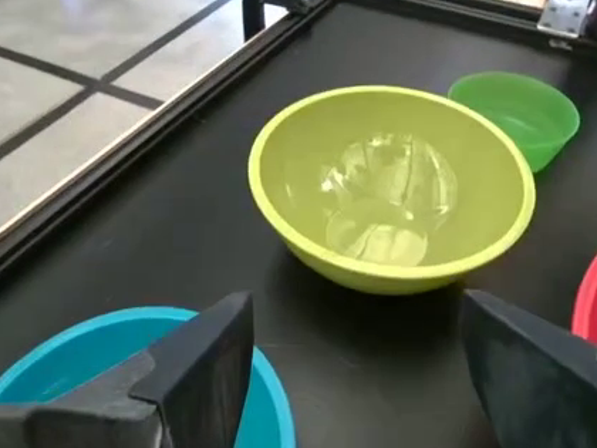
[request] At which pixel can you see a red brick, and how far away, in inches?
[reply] I can't spot any red brick.
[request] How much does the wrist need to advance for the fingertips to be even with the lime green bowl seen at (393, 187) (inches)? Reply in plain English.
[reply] Ignoring sideways offset, the lime green bowl seen at (393, 187) is ahead of the fingertips along the gripper's axis by 11.4 inches.
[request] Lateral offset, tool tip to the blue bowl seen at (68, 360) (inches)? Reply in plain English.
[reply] The left/right gap between the gripper fingers and the blue bowl seen at (68, 360) measures 5.7 inches to the left.
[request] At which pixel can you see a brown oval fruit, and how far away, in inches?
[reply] The camera can't see the brown oval fruit from here.
